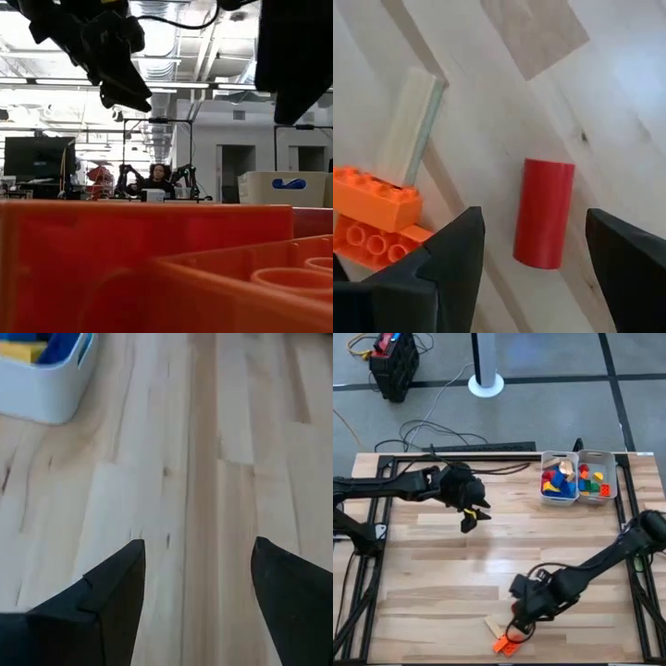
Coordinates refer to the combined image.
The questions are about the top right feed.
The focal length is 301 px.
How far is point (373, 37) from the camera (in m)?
0.21
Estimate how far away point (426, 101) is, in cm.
19.6
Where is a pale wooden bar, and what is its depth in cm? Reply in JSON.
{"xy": [413, 118], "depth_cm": 19.7}
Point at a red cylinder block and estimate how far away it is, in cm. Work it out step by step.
Location: (543, 213)
Edge pixels: (536, 268), (550, 161)
Span in pixels = sqrt((550 - 536)**2 + (268 - 161)**2) = 108 px
Real span ~ 5.9 cm
Depth = focal length * real span / span in pixels = 301 * 5.9 / 108 = 16.4 cm
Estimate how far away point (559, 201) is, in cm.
16.4
